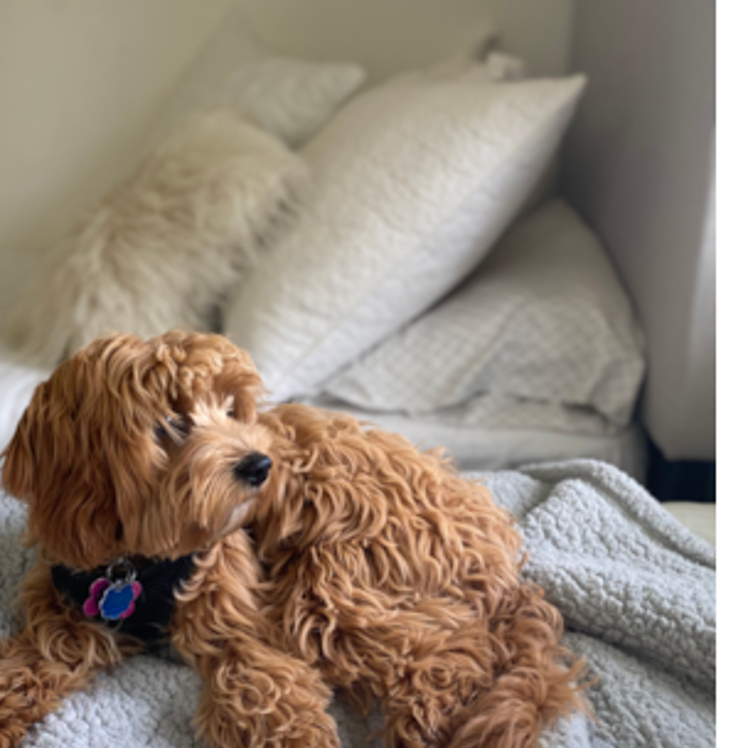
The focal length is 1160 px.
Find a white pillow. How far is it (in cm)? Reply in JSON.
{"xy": [394, 217], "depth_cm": 142.7}
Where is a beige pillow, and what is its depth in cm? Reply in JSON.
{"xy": [163, 239], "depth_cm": 155.8}
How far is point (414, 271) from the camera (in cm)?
143.4
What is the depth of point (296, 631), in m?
0.895
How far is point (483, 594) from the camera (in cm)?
91.9
